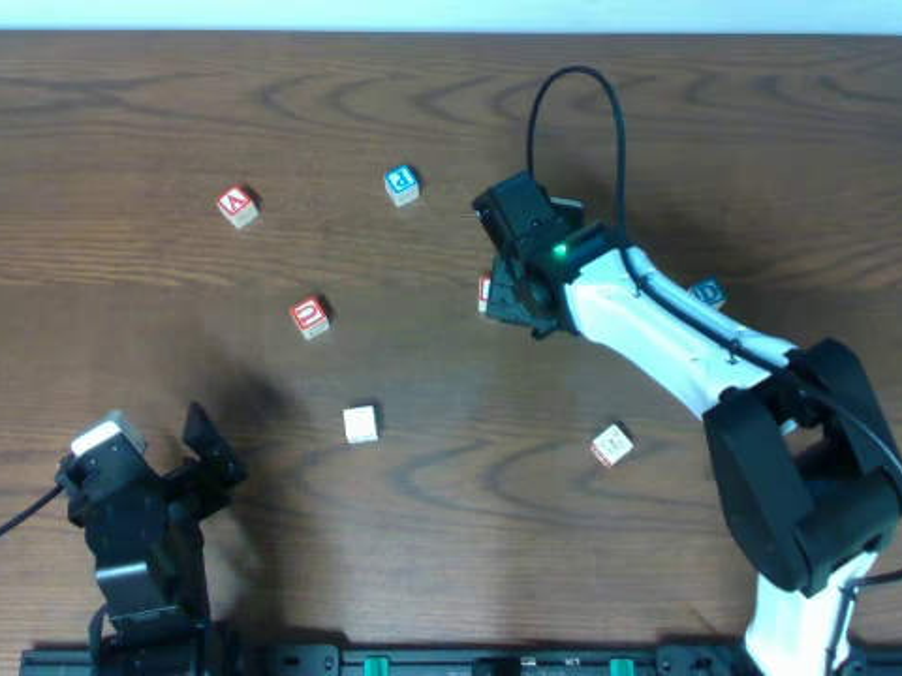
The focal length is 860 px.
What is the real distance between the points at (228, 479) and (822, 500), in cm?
49.7
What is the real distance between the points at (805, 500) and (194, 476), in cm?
47.9
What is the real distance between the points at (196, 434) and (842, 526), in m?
0.503
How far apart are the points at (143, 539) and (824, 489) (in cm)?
44.2
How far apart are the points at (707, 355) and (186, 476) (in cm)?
43.6
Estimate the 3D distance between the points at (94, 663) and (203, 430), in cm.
19.4
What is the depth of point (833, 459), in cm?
50.4
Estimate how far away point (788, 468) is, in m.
0.473
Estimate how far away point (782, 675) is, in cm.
64.7
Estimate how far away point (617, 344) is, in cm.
61.3
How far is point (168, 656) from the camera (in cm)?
60.2
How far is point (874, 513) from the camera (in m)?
0.491
